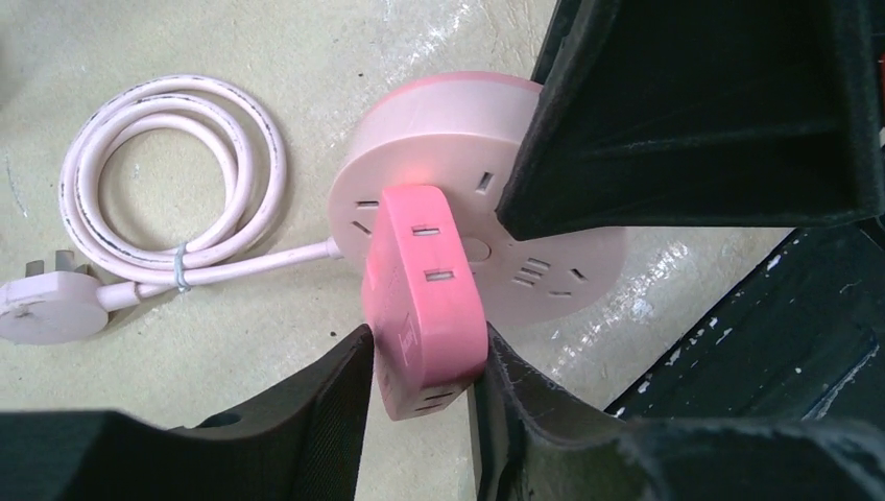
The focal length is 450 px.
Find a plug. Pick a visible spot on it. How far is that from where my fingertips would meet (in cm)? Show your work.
Where the fingertips would meet: at (425, 328), depth ≈ 14.8 cm
Plug: at (53, 303), depth ≈ 18.4 cm
Ahead = object depth - fingertip depth = 18.4 - 14.8 = 3.6 cm
Right of the fingertips ≈ -15.6 cm
Down from the fingertips ≈ -0.4 cm
Distance = √(ahead² + right² + down²) = √(3.6² + (-15.6)² + (-0.4)²) = 16.0 cm
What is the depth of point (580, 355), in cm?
21.6
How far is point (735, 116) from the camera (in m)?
0.078
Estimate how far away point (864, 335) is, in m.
0.215
